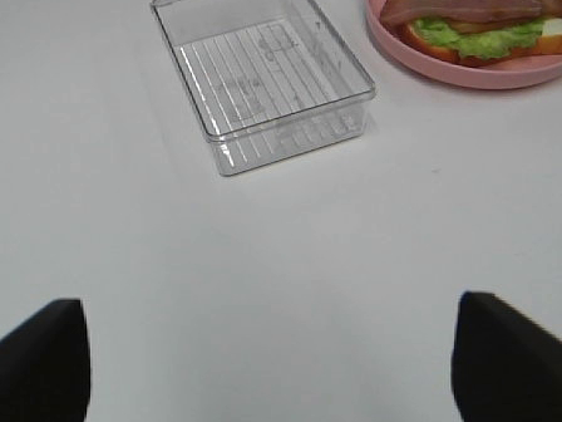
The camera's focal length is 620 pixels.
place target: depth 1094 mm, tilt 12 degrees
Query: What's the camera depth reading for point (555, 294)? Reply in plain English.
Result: The camera is 40.2 centimeters from point (555, 294).
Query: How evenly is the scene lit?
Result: The light is soft and fairly even, with no harsh shadows across the surface.
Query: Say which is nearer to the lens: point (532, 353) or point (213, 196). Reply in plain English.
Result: I'd say point (532, 353).
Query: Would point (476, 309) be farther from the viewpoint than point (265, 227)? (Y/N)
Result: N
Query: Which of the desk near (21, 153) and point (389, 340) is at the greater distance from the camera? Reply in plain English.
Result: My answer is the desk near (21, 153).
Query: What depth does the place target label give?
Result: The label gives a depth of 1094 mm.
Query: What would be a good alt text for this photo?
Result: A clear slatted container and a pink dish of food on a pale tabletop, seen between two dark gripper fingers.
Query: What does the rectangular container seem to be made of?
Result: It seems to be made of clear plastic.
